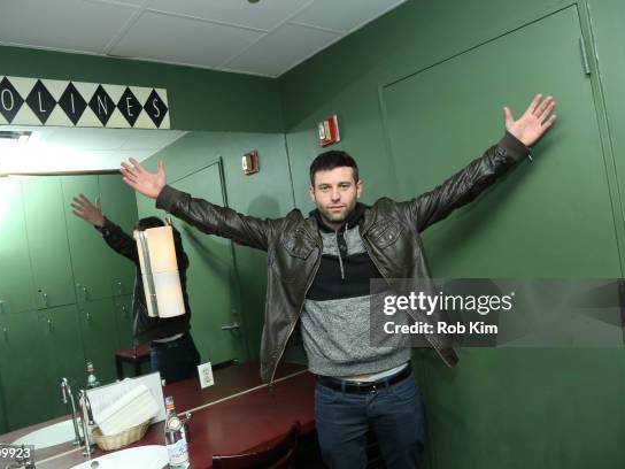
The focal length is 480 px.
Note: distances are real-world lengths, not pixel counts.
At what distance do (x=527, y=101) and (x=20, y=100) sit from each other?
2171 mm

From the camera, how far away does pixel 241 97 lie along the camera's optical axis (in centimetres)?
293

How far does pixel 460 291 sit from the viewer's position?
2.29m

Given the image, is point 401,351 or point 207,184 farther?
point 207,184

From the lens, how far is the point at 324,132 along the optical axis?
280cm

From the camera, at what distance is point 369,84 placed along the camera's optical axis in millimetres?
2559

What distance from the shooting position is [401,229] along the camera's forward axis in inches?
78.5

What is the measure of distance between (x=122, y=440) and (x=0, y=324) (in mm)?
678

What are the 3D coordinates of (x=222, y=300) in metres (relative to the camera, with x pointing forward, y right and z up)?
(2.63, -0.49, -0.36)

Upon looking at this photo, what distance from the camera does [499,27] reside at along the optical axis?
2.01 m

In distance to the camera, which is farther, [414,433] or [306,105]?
[306,105]

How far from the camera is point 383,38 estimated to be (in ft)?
8.08

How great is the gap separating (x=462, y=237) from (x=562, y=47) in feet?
2.86

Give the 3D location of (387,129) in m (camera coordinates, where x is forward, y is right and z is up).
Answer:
(2.50, 0.39, 0.54)

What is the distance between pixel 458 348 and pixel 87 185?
74.7 inches

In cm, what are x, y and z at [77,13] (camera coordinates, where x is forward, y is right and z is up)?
(198, -97, 91)

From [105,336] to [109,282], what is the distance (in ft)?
0.79

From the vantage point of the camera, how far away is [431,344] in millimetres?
1940

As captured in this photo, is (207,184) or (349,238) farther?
(207,184)

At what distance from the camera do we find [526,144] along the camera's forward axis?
1.86m

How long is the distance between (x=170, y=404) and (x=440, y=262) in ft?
4.56
